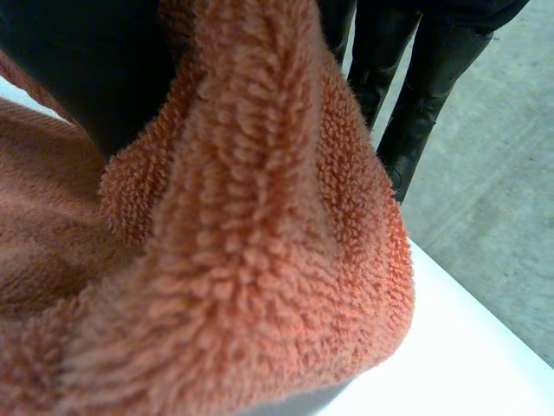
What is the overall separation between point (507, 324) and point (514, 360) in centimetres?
13.6

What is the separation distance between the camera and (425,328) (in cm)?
28.8

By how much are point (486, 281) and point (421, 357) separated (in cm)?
34.4

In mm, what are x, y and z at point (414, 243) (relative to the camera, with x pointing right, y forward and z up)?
(234, 569, -63)

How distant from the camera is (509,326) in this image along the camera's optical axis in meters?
0.49

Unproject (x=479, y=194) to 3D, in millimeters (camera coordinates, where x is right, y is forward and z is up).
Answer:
(316, 522, 16)

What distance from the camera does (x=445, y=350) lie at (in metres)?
0.28

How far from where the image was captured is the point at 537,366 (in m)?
0.42

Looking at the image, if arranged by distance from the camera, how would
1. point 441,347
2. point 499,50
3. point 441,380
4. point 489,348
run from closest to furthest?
point 441,380
point 441,347
point 489,348
point 499,50

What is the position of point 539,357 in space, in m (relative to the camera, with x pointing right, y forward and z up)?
(0.364, 0.463, -0.208)

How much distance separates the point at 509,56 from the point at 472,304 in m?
0.37

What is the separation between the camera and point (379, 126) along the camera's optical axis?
62.0cm

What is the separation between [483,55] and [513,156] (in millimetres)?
166

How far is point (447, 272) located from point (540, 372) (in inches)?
6.66

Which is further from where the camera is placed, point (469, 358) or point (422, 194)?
point (422, 194)

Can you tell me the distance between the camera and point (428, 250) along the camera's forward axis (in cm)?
55.9

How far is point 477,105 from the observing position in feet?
1.74

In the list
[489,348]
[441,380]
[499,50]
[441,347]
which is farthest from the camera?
[499,50]

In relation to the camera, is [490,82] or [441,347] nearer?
[441,347]

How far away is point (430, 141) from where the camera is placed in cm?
56.6

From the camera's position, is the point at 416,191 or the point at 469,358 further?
the point at 416,191

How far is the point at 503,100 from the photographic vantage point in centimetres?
50.9

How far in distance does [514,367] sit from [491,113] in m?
0.36
